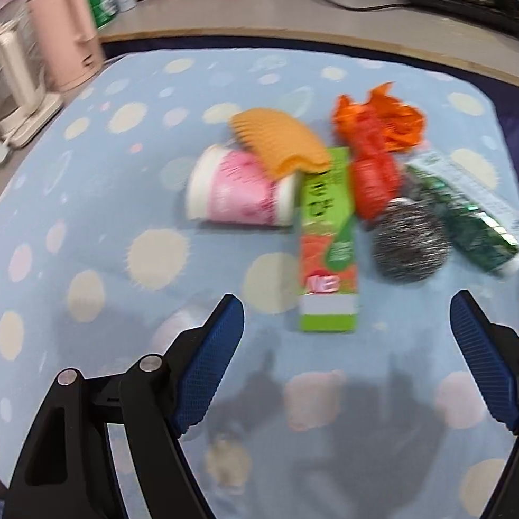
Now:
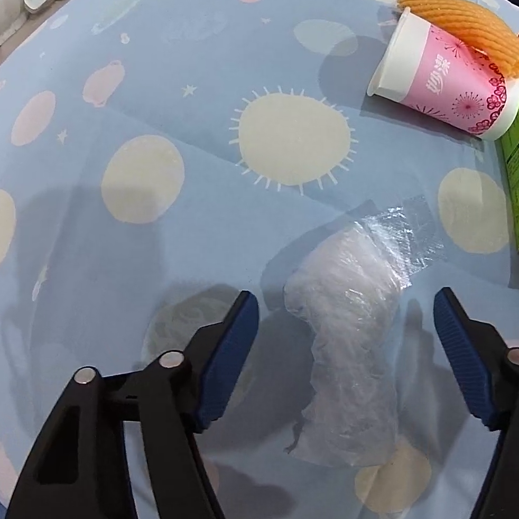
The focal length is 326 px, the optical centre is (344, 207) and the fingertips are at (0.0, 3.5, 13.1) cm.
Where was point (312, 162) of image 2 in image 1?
[166, 273]
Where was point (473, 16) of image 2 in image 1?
[258, 132]
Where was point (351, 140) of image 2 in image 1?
[187, 254]
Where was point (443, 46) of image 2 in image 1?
[227, 174]
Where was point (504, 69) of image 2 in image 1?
[272, 175]
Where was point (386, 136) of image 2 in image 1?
[211, 245]
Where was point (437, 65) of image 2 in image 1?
[218, 193]
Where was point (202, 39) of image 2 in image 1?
[107, 194]
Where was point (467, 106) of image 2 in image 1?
[248, 213]
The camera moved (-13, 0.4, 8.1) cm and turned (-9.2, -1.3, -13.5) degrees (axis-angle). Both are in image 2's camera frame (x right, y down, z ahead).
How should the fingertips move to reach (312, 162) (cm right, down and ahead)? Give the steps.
Same point in image 1: (166, 273)
Lens distortion: too large to triangulate
Estimated depth: about 16.4 cm
Right of the camera = (x - centre x) * depth / focal length = (312 - 344) * 16.4 / 326 = -1.6 cm
Down from the camera = (y - centre y) * depth / focal length = (162 - 207) * 16.4 / 326 = -2.3 cm
From the fingertips = (right, down, depth) - fingertips = (-1.6, -2.3, 16.4) - (0.0, 3.5, 13.1) = (-1.6, -5.8, 3.3) cm
Would closing now pinch that exact spot? no
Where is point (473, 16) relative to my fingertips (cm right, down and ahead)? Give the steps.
Same point in image 1: (258, 132)
Lens distortion: too large to triangulate
Estimated depth: about 17.6 cm
Right of the camera: about 8.5 cm
Down from the camera: about -12.6 cm
From the fingertips = (right, down, depth) - fingertips = (8.5, -12.6, 17.6) - (0.0, 3.5, 13.1) = (8.5, -16.1, 4.5) cm
Would closing now pinch that exact spot? no
